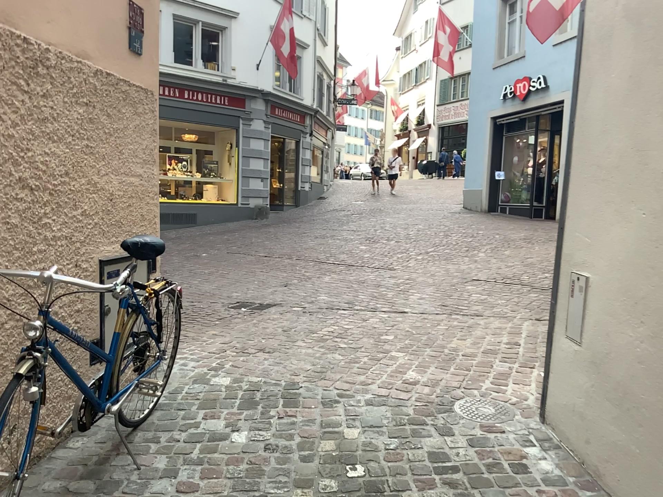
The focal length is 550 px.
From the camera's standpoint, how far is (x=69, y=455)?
237 centimetres

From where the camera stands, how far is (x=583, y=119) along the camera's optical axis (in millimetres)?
2479

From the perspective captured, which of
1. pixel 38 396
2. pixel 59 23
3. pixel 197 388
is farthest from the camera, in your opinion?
pixel 197 388

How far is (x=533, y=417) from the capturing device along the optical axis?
275 centimetres

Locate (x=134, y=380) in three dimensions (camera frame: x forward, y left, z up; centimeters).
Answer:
(250, 86, -59)

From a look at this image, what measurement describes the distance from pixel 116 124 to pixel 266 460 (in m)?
1.82

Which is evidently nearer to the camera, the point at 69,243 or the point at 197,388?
the point at 69,243

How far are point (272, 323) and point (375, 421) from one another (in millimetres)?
1898

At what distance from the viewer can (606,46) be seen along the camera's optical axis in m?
2.34

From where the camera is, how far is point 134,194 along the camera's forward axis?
10.1 ft

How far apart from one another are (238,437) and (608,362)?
1.61m

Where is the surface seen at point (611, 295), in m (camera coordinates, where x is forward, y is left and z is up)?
(2.19, -1.12, -0.18)

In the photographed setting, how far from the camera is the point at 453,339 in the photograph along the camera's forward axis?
4074 mm

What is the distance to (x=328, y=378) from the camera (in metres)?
3.30

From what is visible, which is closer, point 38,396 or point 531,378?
point 38,396

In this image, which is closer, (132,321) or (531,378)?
(132,321)

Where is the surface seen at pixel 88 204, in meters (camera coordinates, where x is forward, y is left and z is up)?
(2.62, 1.12, 0.21)

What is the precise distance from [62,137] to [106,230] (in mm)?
548

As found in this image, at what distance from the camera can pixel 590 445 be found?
88.9 inches

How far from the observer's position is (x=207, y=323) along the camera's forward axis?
4410 millimetres

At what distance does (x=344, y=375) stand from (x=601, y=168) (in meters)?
1.82

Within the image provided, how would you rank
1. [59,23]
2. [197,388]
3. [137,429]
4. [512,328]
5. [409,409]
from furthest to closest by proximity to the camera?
[512,328]
[197,388]
[409,409]
[137,429]
[59,23]

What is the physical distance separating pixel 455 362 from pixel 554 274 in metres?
1.16
